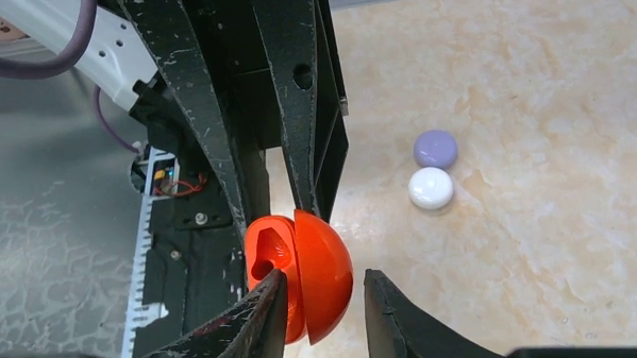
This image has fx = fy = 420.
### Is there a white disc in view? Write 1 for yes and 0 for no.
1

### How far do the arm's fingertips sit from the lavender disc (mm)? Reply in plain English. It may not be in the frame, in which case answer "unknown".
The lavender disc is located 356 mm from the end effector's fingertips.

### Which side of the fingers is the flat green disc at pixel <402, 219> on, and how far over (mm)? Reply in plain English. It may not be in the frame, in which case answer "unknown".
unknown

